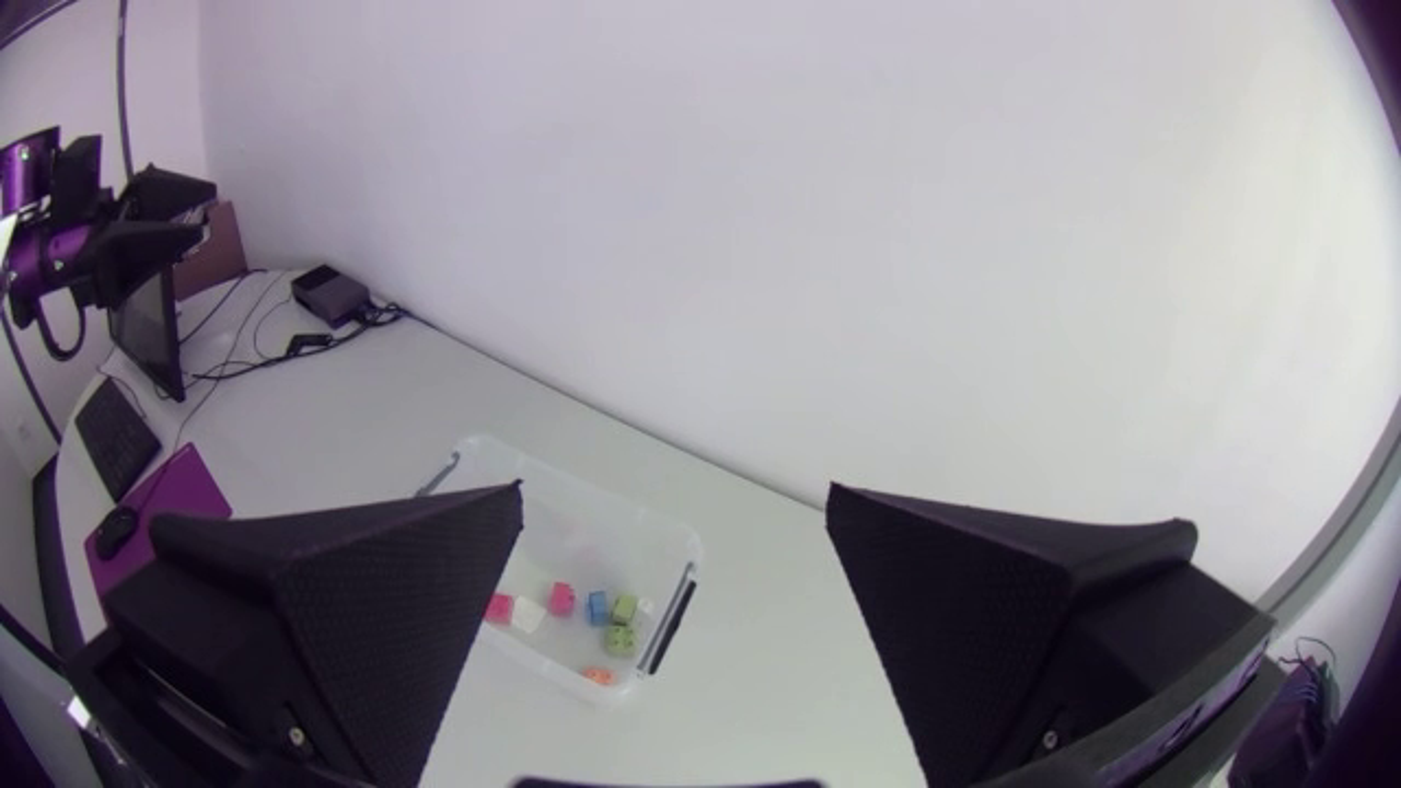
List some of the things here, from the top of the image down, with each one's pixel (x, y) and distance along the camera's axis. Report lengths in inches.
- black power adapter: [329, 294], 35.3 in
- clear plastic bin: [576, 532], 20.7 in
- pink cube: [561, 603], 20.2 in
- pink cube: [500, 607], 19.7 in
- white cube: [526, 616], 20.4 in
- green cube: [618, 640], 19.3 in

